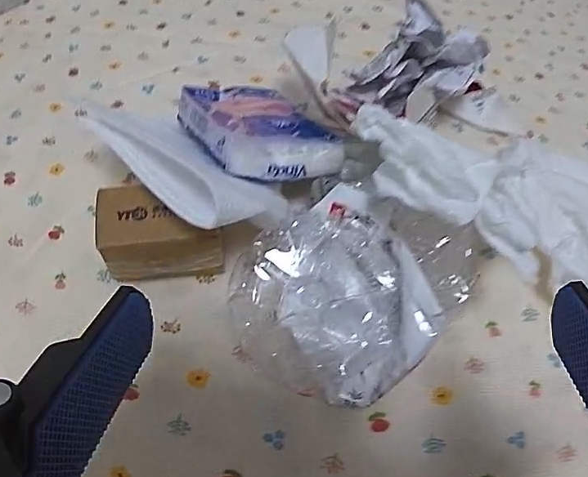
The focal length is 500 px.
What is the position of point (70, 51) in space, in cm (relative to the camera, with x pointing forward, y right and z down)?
(28.7, -14.8, -11.4)

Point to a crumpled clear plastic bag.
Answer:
[349, 304]

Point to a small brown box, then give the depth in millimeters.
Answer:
(154, 235), 174 millimeters

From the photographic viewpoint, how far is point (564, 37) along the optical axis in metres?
0.357

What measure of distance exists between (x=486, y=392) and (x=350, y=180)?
0.100m

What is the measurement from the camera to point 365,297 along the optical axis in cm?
17.7

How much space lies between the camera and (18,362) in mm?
170

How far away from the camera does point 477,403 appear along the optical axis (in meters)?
0.176

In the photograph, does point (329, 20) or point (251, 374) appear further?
point (329, 20)

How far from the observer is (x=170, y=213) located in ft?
0.588

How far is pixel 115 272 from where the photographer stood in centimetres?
18.7

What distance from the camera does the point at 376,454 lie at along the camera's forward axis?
0.539 ft

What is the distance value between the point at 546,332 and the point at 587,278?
4.0 cm

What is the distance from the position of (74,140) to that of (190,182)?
0.114m

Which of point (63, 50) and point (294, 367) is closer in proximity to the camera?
point (294, 367)

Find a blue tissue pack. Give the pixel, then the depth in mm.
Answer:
[260, 133], 197 mm

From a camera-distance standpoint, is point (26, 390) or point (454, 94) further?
point (454, 94)

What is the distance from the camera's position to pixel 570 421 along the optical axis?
0.559ft

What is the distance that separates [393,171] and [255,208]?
0.048 meters

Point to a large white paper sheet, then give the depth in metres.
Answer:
(561, 198), 0.235 metres

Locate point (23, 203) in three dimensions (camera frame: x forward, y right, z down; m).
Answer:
(0.214, -0.129, -0.011)
